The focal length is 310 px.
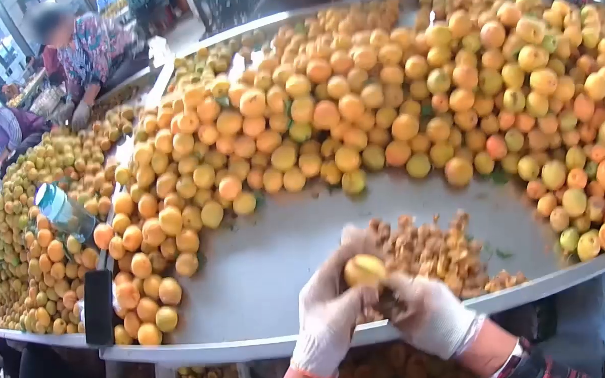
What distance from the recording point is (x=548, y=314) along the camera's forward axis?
2.087 ft

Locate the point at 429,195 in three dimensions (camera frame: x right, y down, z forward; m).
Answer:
(0.232, 0.010, 0.538)

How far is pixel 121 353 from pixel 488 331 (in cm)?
61.6

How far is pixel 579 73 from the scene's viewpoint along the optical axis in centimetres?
39.0

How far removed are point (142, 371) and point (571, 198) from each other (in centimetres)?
124.6

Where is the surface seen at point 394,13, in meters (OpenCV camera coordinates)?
(0.284, -0.608, 0.907)

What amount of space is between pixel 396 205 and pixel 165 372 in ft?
2.821

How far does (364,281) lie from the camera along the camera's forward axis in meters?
0.308

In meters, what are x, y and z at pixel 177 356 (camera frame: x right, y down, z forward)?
(-0.223, 0.272, 0.441)

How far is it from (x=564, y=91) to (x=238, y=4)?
5.876 ft

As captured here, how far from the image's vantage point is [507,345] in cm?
24.4

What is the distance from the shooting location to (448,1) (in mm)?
857

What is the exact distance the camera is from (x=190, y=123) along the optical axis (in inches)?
25.16

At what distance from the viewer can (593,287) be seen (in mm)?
413

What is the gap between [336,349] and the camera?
29.3 cm

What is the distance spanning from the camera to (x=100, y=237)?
596mm
